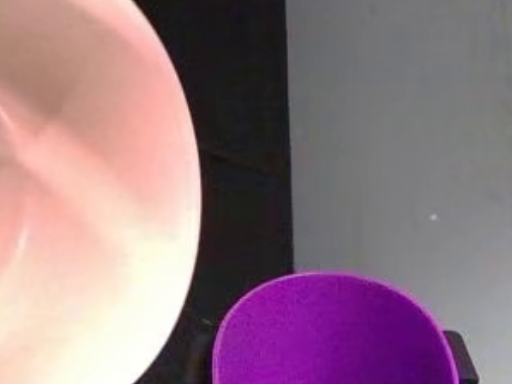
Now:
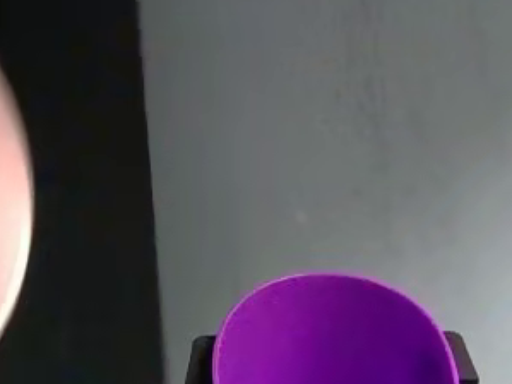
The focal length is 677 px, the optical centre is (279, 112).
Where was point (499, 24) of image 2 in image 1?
out of view
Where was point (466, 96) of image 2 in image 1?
out of view
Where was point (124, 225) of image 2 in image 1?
[265, 217]
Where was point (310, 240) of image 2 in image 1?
[442, 239]
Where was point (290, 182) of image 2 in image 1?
[423, 176]
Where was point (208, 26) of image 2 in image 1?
[345, 9]
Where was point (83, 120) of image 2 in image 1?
[230, 109]
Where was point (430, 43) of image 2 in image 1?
out of view
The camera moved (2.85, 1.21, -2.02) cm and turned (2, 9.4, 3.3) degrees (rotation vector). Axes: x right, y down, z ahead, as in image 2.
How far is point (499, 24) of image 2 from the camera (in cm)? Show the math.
In image 1: out of view, so can't triangulate
Depth ≈ 78.4 cm
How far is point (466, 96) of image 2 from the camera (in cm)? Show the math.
In image 1: out of view, so can't triangulate
Depth ≈ 77.3 cm
